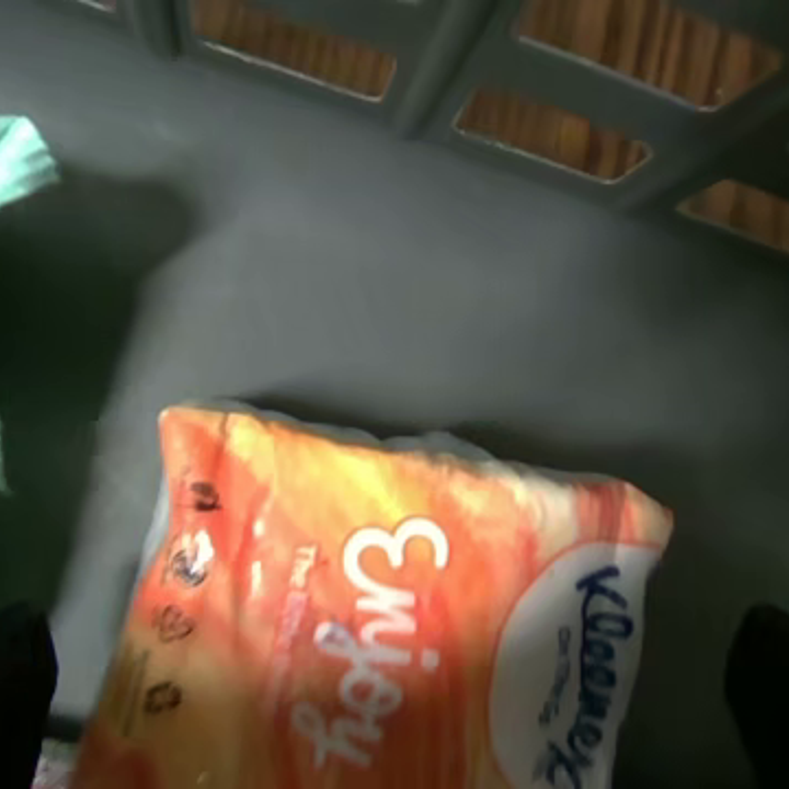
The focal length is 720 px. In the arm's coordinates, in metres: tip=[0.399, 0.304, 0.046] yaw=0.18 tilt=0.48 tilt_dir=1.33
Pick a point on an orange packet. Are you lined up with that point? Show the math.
Orange packet: at (382, 638)
Spot straight below the gripper: (377, 646)
Gap right in the picture ≈ -0.001 m
Gap up in the picture ≈ 0.004 m
Picture right, in the arm's axes = (cos(yaw), sin(yaw)) = (cos(0.18), sin(0.18)) = (0.984, 0.179)
Picture up, in the arm's axes = (-sin(yaw), cos(yaw)) = (-0.179, 0.984)
Move = gap right × picture right + gap up × picture up = -0.001 × (0.984, 0.179) + 0.004 × (-0.179, 0.984) = (-0.002, 0.004) m
New position = tip + move = (0.399, 0.304) + (-0.002, 0.004) = (0.397, 0.308) m
Length of the move = √((-0.002)² + 0.004²) = 0.004 m
Lined up (within 0.02 m)? 0.004 < 0.02, so yes
